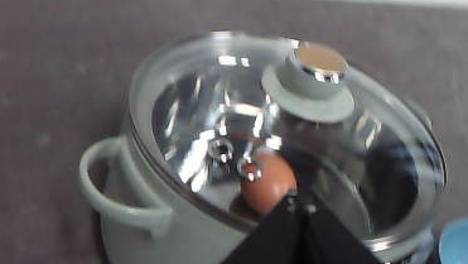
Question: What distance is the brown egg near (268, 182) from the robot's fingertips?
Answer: About 32.3 cm.

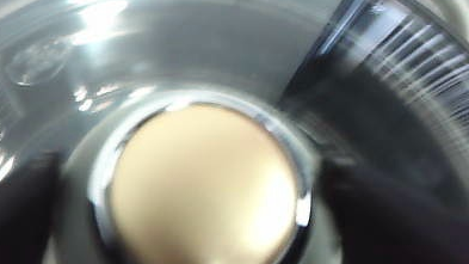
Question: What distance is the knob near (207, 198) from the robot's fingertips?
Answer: About 2.0 cm.

